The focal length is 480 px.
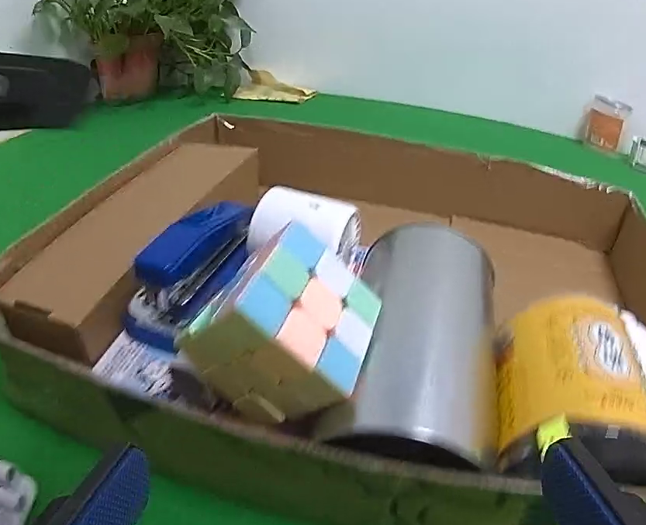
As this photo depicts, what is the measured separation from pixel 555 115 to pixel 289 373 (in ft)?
2.978

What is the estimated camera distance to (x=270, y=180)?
1.745ft

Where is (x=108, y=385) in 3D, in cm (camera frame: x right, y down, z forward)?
(-10.7, 5.9, 21.4)

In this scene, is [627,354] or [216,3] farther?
[216,3]

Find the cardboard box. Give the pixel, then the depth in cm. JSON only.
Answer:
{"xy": [419, 498], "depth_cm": 19.1}

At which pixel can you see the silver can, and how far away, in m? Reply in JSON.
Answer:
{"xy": [432, 339], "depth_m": 0.232}

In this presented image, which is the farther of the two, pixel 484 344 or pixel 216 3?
pixel 216 3

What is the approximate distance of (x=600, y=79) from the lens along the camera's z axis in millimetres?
802

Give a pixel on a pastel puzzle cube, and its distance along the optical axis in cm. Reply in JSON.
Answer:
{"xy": [291, 325], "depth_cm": 20.5}

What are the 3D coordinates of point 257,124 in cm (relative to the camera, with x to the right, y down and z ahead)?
(-7.2, -15.1, 50.2)

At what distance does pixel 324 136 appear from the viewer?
19.20 inches

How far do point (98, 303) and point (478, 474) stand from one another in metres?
0.231

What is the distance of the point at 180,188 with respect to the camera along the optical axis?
0.387 m

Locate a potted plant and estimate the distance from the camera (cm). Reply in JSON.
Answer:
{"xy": [139, 14], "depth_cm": 76.2}

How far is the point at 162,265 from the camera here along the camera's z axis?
0.257 m

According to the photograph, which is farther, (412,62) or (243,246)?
(412,62)

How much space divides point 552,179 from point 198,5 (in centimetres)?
76.9

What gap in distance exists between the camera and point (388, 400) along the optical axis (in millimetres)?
197

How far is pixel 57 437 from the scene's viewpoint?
0.257m

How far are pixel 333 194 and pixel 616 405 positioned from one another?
38.3 cm

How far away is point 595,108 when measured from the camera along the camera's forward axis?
2.628 ft

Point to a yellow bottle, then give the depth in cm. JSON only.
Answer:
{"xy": [582, 378], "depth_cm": 19.5}
